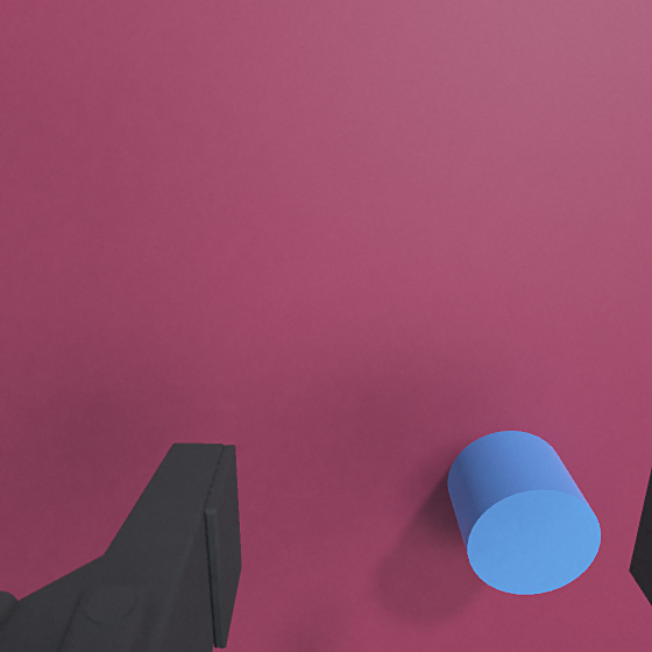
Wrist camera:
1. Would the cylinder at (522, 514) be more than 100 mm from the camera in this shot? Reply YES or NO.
YES
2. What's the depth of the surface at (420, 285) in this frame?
About 155 mm
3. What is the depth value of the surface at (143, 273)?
About 154 mm
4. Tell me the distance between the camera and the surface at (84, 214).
About 148 mm
